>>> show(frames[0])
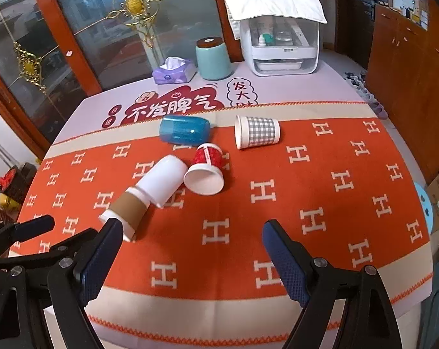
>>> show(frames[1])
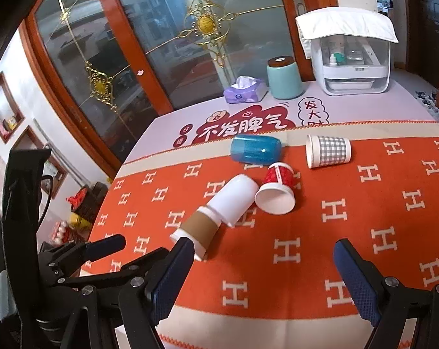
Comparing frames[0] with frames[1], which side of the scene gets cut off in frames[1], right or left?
right
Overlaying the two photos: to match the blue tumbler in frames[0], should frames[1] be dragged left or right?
left
